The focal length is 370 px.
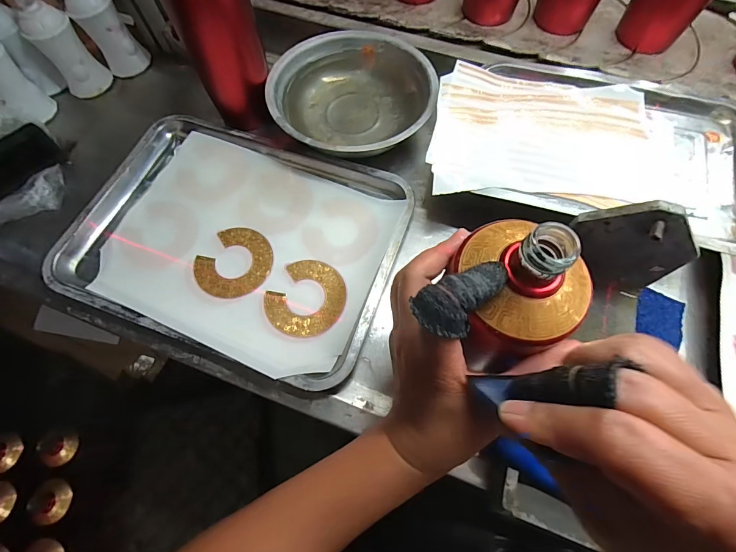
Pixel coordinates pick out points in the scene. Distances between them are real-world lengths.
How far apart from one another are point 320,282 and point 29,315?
3.121ft

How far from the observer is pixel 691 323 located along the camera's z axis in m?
0.36

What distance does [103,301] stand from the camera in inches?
14.44

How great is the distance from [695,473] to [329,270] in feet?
1.05

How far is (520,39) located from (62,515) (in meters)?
1.13

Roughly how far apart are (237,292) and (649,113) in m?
0.51

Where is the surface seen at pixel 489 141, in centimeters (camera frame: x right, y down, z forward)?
(13.2, -14.5, 39.8)

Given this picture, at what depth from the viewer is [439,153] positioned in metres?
0.38

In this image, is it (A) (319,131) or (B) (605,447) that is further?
(A) (319,131)

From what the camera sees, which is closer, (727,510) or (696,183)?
(727,510)

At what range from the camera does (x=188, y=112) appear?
0.57 meters

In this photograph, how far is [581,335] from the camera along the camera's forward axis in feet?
1.17

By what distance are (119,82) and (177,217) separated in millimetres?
277

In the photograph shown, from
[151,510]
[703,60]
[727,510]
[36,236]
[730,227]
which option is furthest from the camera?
[151,510]

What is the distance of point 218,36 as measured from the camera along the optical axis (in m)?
0.39

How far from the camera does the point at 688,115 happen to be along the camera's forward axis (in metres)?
0.42

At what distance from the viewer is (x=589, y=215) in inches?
12.48

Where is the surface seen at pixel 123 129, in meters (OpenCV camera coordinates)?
(-0.353, -0.212, 0.529)

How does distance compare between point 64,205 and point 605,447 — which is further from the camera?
point 64,205

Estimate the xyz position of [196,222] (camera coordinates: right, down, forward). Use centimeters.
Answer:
(-19.9, -6.2, 42.4)

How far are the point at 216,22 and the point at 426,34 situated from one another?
0.910ft

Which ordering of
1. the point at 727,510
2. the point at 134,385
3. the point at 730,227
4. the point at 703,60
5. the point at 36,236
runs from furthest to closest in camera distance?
the point at 134,385, the point at 703,60, the point at 36,236, the point at 730,227, the point at 727,510

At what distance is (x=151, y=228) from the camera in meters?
0.42
